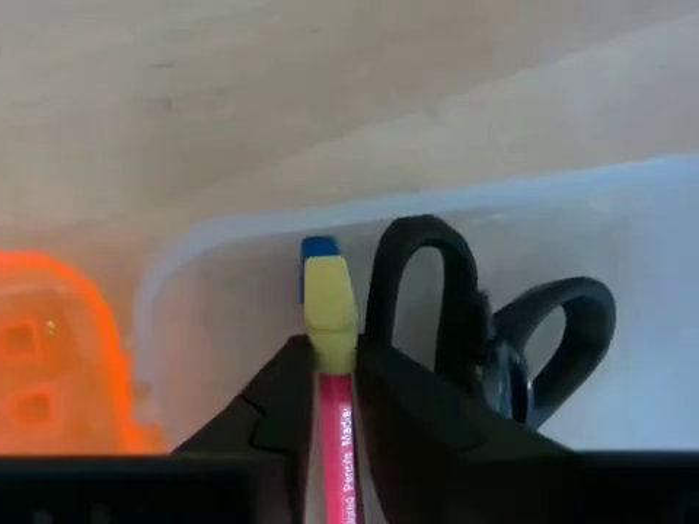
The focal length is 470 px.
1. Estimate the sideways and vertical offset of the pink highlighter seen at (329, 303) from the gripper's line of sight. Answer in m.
left by 0.001 m / up by 0.016 m
